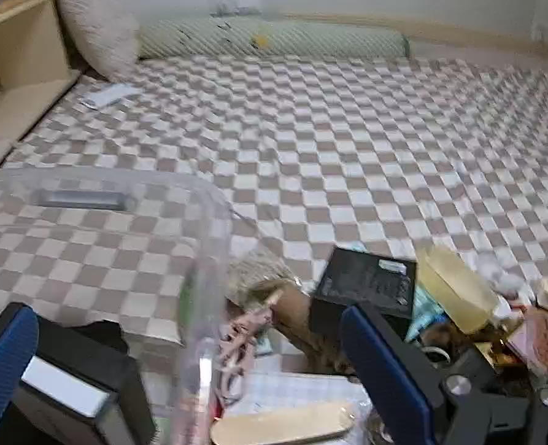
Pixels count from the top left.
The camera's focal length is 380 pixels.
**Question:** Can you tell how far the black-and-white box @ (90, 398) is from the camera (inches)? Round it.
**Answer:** I'd say 6 inches.

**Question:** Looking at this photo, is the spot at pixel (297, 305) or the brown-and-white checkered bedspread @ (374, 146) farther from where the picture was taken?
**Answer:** The more distant is the brown-and-white checkered bedspread @ (374, 146).

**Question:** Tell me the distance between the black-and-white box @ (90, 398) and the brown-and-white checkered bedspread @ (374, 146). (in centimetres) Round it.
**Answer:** That's roughly 67 centimetres.

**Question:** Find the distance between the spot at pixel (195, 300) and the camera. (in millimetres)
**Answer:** 204 millimetres, roughly.

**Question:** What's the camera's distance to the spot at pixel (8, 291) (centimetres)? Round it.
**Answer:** Approximately 40 centimetres.

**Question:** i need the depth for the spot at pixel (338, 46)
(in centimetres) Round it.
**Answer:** Its depth is about 106 centimetres.

